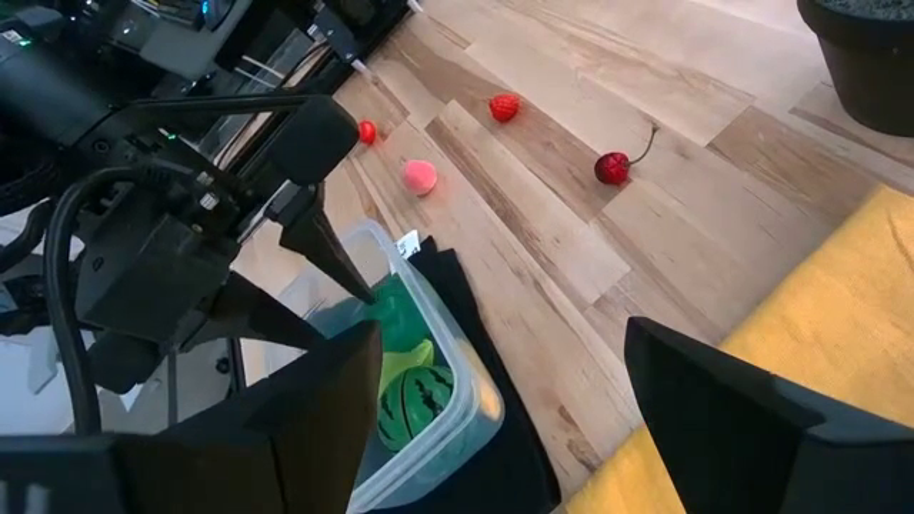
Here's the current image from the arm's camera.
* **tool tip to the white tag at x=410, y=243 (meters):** 0.32
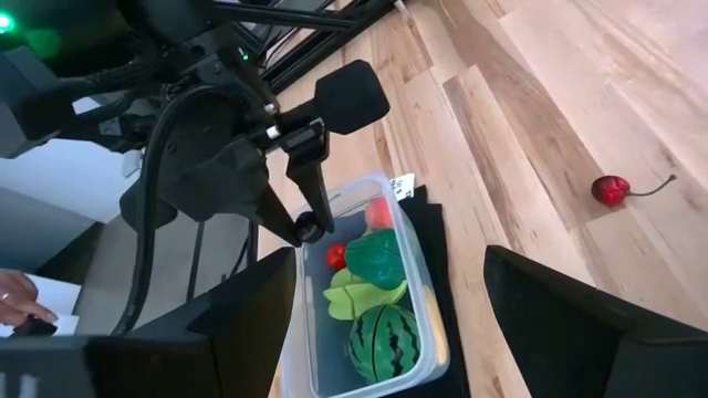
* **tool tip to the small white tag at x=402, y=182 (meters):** 0.29
